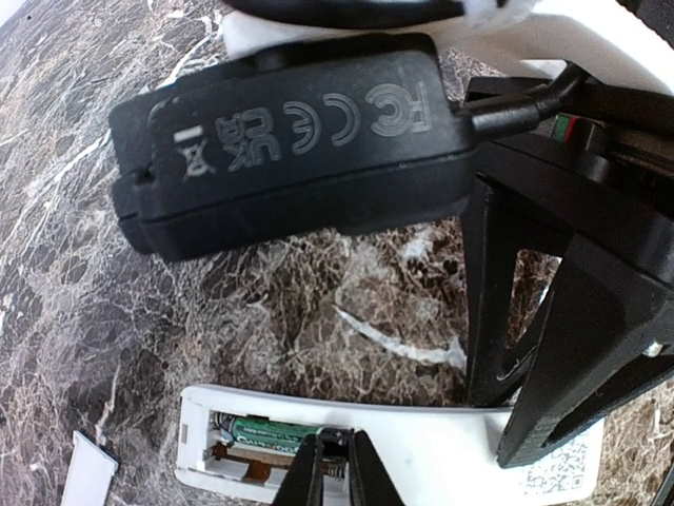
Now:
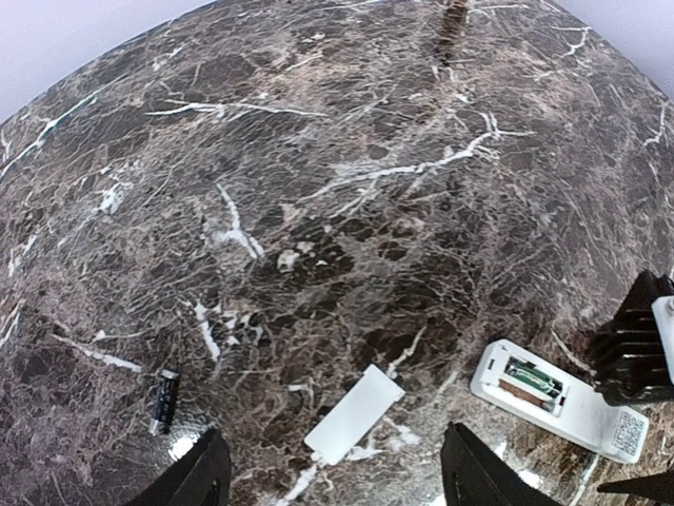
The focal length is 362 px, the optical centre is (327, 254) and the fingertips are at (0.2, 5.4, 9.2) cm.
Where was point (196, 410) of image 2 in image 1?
out of view
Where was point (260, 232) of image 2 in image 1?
out of view
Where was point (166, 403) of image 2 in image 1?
out of view
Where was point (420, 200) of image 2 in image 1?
[102, 182]
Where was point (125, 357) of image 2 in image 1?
out of view
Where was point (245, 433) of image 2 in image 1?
out of view
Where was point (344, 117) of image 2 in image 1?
[42, 121]
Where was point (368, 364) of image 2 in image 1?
[74, 431]
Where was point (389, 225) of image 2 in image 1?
[69, 235]
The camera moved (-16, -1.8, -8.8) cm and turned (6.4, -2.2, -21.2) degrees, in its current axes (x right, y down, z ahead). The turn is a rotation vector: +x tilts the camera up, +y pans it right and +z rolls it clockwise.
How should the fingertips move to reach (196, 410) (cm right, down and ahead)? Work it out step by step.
Same point in image 1: out of view, so can't triangulate
Depth by eye ≈ 19.8 cm
Right of the camera ≈ -8.1 cm
Down from the camera ≈ 9.6 cm
Offset = (right, down, depth) - fingertips = (-8.1, 9.6, 19.8) - (0.2, 5.4, 9.2) = (-8.3, 4.2, 10.6) cm
Is that point where the fingertips would close? no
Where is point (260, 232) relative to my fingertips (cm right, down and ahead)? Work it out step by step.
Same point in image 1: out of view, so can't triangulate
Depth by eye ≈ 24.6 cm
Right of the camera = (x - centre x) × depth / focal length = (260 - 327) × 24.6 / 362 = -4.6 cm
Down from the camera = (y - centre y) × depth / focal length = (232 - 254) × 24.6 / 362 = -1.5 cm
Offset = (right, down, depth) - fingertips = (-4.6, -1.5, 24.6) - (0.2, 5.4, 9.2) = (-4.8, -6.9, 15.4) cm
Is that point where the fingertips would close? no
